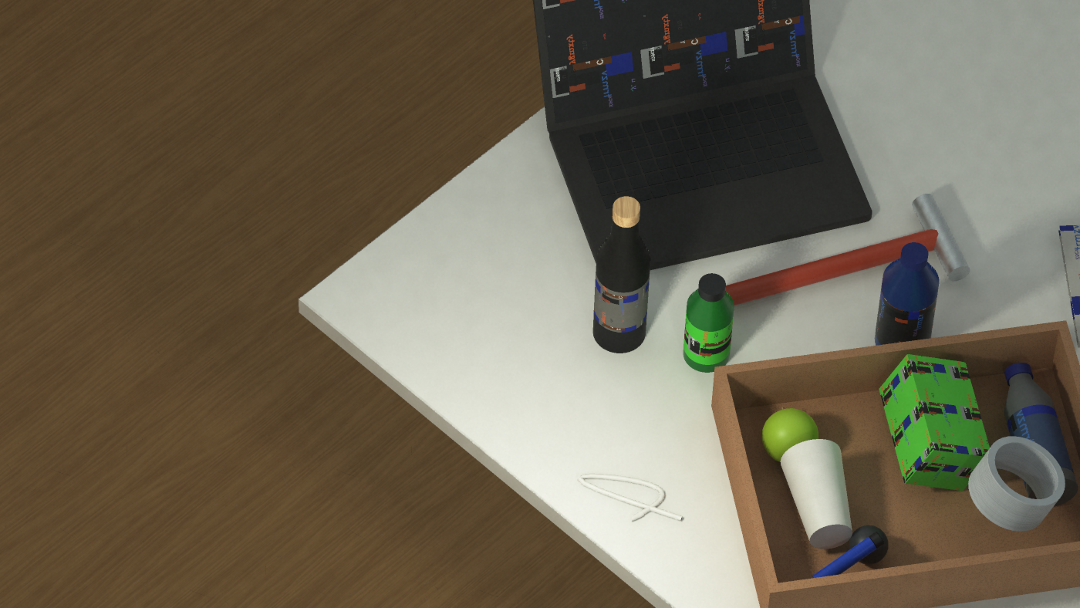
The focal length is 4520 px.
> Estimate how far from the lens the cup seen at [819, 491] is. Measure in m. A rough figure will do. Answer in JSON.
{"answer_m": 4.9}
> What is the depth value of the hammer seen at [862, 258] in m? A rough figure will do. Answer in JSON.
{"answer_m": 5.2}
> Give the depth of the bottle seen at [622, 282] relative to the camera. Measure in m. A rough figure will do. Answer in JSON.
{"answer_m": 5.0}
> what depth is the point at [1019, 153] at
Measure in m. A rough figure will do. Answer in JSON.
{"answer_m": 5.3}
> In this picture, how far from the camera is the point at [929, 589] in m? A rough figure will do. Answer in JSON.
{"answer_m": 4.9}
> Estimate depth: the point at [772, 244]. Measure in m. A rough figure will do. Answer in JSON.
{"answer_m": 5.2}
> distance camera the point at [786, 223]
Measure in m. A rough figure will do. Answer in JSON.
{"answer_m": 5.2}
